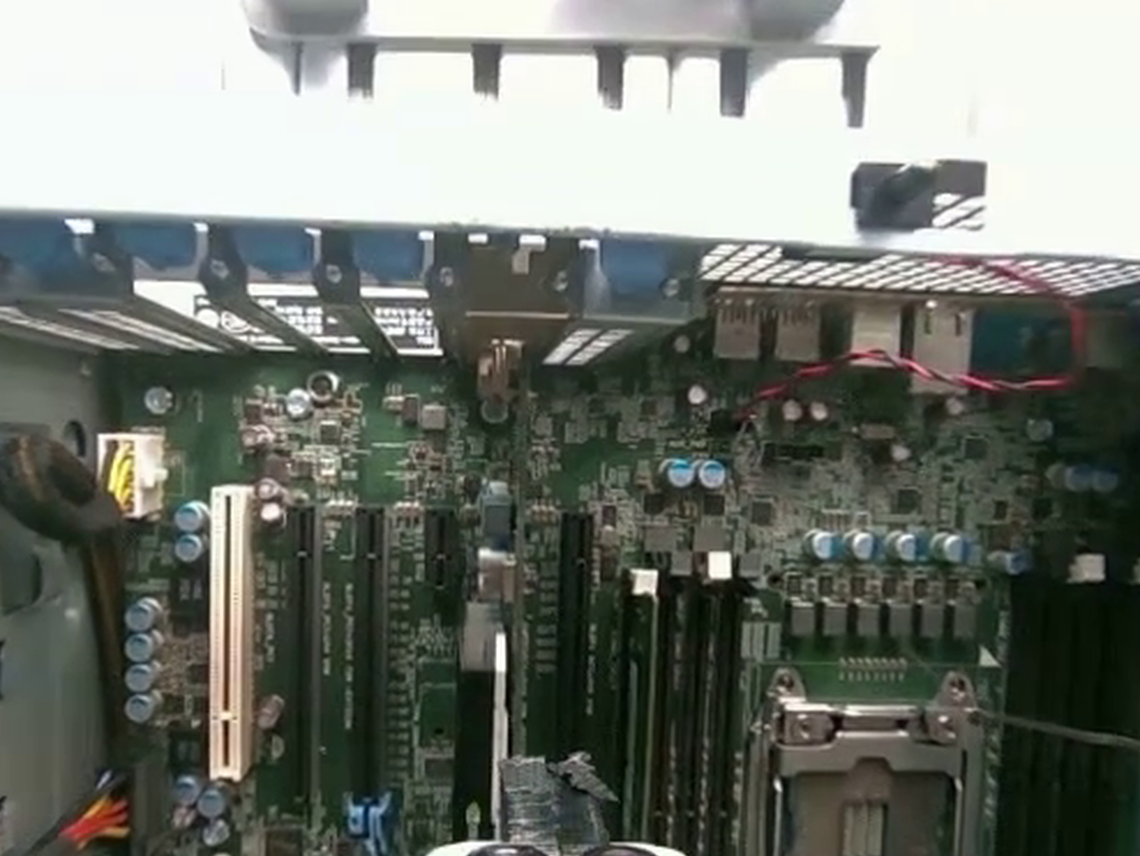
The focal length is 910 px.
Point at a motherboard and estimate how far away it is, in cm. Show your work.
Position in the image: (695, 566)
Edges: (129, 605), (1006, 608)
Apparent size = sqrt((1006 - 129)^2 + (608 - 605)^2) = 877 px
True size ≈ 27.0 cm
Depth = focal length * true size / apparent size = 910 * 27.0 / 877 = 28.0 cm
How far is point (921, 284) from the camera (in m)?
0.233
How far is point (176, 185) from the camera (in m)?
0.121
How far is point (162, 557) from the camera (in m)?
0.272
